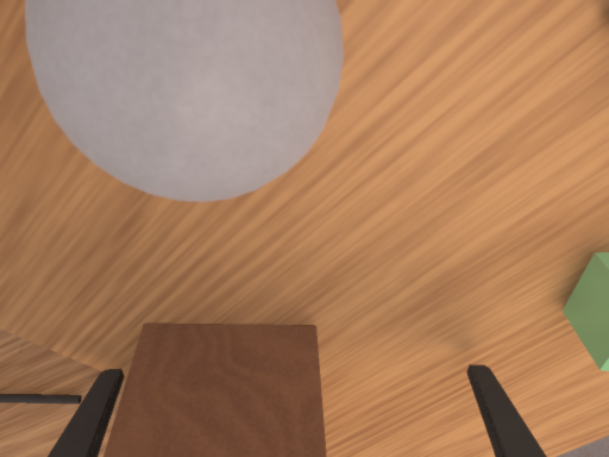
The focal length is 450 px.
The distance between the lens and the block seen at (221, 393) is 11.7cm.
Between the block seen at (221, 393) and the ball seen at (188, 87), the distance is 9.0cm.
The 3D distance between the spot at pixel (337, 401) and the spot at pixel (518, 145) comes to 10.9cm.
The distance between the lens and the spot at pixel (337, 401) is 16.5cm.
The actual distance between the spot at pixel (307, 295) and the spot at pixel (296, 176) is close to 4.0cm.
